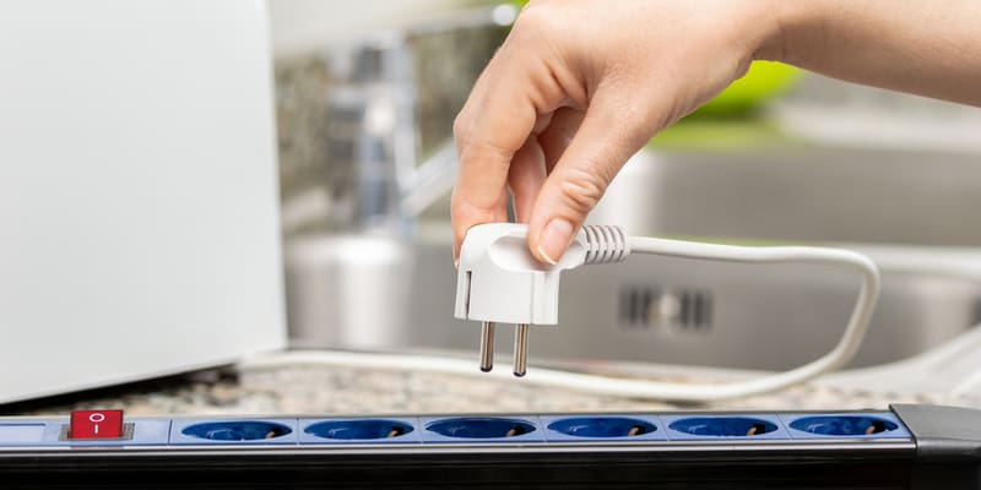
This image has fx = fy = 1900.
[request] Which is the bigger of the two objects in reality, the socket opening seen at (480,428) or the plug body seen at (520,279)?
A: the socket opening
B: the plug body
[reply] B
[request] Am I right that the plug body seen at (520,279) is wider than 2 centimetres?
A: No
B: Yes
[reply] B
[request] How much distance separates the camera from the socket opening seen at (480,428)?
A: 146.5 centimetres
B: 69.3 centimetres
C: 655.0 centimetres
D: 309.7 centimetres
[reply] B
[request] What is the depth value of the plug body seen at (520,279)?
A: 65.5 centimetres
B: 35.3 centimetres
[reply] A
